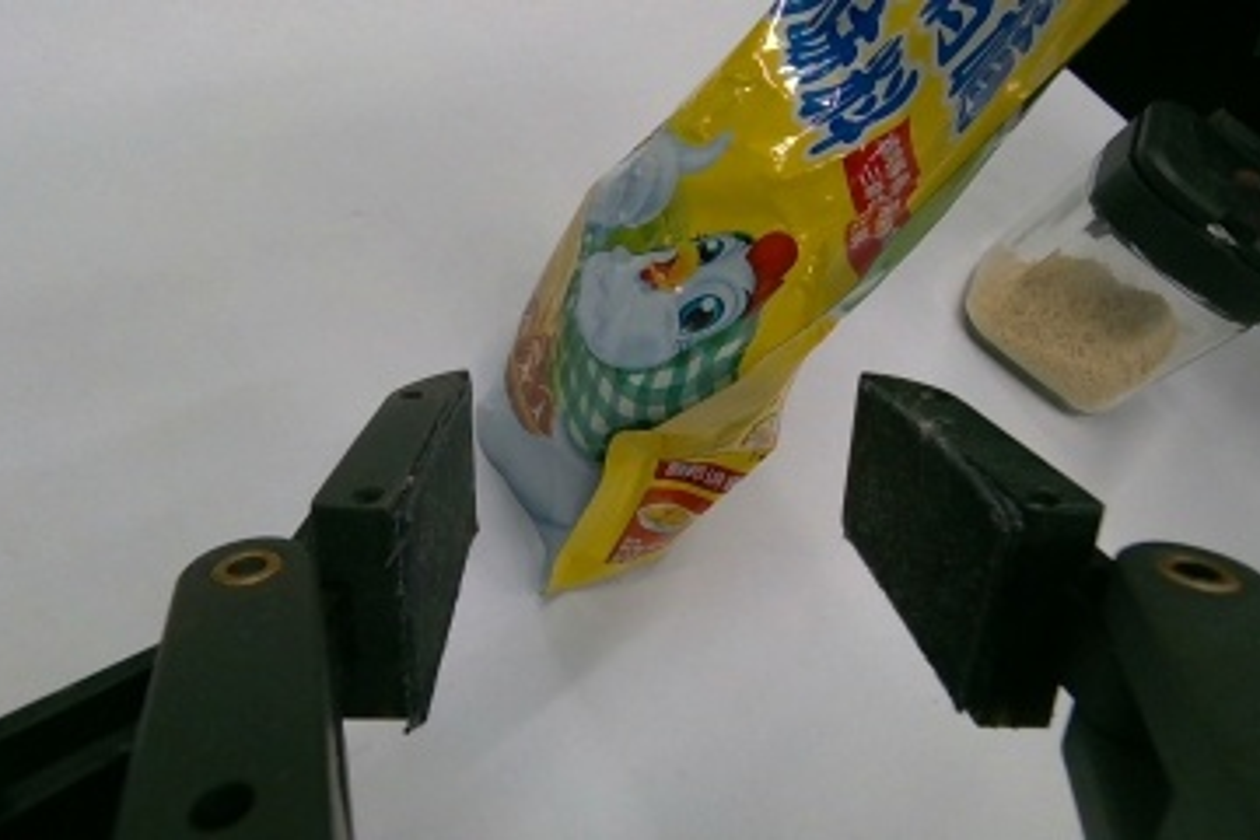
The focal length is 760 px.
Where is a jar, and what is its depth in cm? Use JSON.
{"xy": [1167, 253], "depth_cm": 24.8}
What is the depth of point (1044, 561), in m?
0.073
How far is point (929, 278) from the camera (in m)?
0.322
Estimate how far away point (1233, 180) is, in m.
0.259
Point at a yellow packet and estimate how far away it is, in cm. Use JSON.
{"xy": [729, 243], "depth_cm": 13.8}
